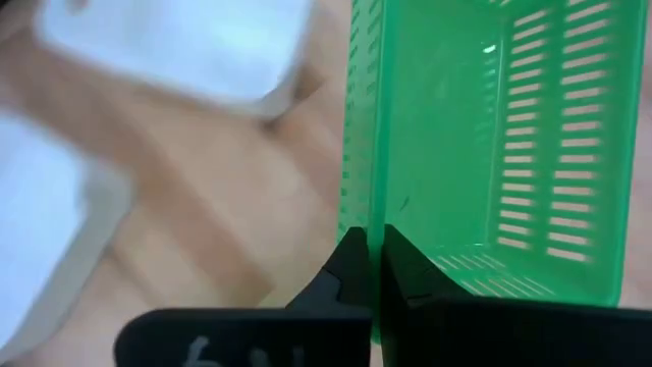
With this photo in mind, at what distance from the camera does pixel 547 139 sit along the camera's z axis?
0.561 ft

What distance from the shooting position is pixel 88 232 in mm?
314

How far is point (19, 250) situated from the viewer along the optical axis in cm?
31.6

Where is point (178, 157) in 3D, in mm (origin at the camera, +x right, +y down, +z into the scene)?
(-150, -27, 327)

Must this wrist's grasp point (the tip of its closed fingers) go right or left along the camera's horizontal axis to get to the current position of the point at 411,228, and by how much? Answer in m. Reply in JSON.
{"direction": "right", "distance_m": 0.036}

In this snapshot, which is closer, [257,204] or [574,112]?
[574,112]

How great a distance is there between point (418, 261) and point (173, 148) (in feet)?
1.03

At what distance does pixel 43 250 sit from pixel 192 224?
14.8 centimetres

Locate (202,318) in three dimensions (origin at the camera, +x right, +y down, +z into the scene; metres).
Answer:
(-0.013, 0.014, 0.033)

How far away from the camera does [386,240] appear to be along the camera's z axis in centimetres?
9.0

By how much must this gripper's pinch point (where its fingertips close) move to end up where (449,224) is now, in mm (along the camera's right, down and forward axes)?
(60, 5, 79)

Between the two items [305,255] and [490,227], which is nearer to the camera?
[490,227]

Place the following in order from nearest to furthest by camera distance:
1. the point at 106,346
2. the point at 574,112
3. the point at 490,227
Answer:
the point at 106,346
the point at 574,112
the point at 490,227

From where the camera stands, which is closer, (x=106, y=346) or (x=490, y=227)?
(x=106, y=346)

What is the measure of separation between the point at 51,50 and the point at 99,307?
27.3cm

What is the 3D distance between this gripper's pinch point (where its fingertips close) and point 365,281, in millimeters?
43

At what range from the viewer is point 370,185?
9.8cm

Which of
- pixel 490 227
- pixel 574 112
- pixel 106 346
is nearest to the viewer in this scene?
pixel 106 346

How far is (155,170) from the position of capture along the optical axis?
12.82 inches

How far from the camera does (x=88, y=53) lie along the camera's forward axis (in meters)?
0.33

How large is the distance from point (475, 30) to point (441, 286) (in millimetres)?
174

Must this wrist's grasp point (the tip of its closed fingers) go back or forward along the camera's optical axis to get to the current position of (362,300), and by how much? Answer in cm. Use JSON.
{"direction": "back", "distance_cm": 5.0}

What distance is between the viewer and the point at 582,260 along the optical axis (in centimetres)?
15.4

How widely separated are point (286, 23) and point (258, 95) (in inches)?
3.29

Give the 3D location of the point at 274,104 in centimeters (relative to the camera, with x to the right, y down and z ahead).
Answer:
(-5.4, -8.2, 33.2)

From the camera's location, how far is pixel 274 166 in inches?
12.78

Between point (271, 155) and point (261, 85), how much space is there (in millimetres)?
74
